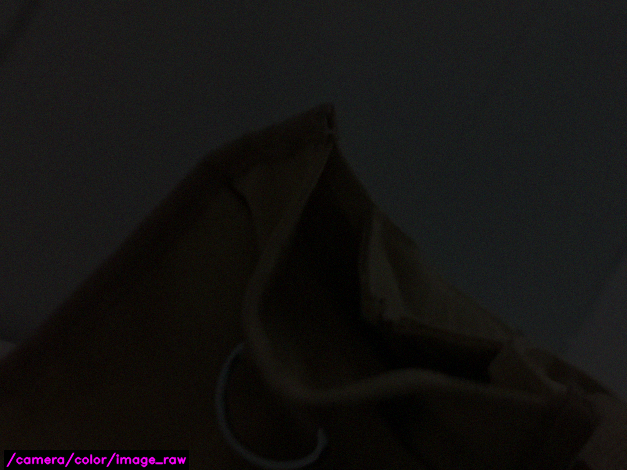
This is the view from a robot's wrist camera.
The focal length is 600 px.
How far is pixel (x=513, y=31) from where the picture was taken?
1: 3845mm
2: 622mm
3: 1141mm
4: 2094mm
2
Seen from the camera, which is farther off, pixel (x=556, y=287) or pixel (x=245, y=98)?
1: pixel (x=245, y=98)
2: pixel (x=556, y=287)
2
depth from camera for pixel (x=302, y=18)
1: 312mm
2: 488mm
2
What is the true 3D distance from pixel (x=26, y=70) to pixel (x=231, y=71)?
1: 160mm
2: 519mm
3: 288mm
1
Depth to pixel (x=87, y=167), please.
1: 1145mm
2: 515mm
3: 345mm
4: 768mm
2
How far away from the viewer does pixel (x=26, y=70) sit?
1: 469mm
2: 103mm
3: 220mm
1
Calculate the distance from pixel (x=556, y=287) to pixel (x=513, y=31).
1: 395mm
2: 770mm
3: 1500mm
1
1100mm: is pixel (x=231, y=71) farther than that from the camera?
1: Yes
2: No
2
